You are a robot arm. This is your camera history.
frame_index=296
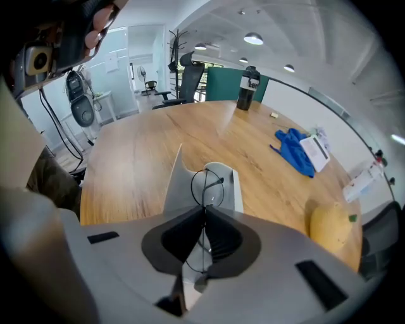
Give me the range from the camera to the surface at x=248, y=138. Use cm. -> 26.6 centimeters
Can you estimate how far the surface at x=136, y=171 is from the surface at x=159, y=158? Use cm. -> 5.1 centimeters
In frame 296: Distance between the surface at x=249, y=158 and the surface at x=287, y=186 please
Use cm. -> 10.7 centimeters
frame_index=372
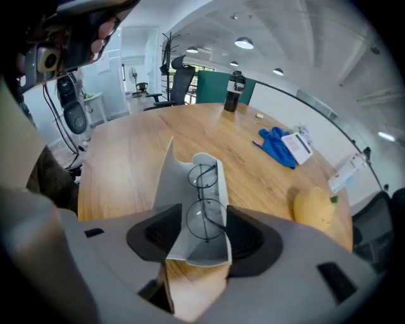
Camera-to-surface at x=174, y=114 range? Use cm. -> 36.1 centimeters
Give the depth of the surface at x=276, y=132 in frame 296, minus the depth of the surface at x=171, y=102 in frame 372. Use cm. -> -56.6 centimeters
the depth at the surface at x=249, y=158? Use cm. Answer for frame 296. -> 21.0 centimeters
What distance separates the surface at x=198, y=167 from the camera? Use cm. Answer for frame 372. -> 19.0 centimeters
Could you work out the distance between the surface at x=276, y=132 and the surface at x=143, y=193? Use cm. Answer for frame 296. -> 44.8 centimeters
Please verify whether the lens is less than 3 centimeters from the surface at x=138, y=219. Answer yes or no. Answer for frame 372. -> no
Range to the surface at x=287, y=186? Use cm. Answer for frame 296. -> 16.4 centimeters
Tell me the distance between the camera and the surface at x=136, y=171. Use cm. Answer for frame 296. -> 16.0 centimeters
